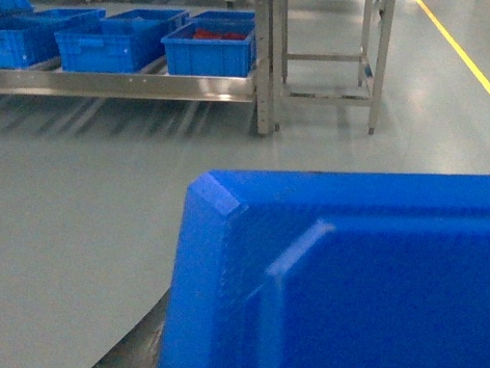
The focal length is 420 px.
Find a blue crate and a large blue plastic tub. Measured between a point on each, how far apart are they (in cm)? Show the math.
Blue crate: at (190, 57), depth ≈ 172.1 cm
Large blue plastic tub: at (116, 45), depth ≈ 173.0 cm
Difference across the image ≈ 31.3 cm
Depth difference = 173.0 - 172.1 = 0.9 cm
Total distance = sqrt(difference across the image^2 + depth difference^2) = sqrt(31.3^2 + 0.9^2) = 31.3 cm
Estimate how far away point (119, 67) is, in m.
1.77
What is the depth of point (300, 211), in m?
0.08
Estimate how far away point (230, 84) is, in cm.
173.8
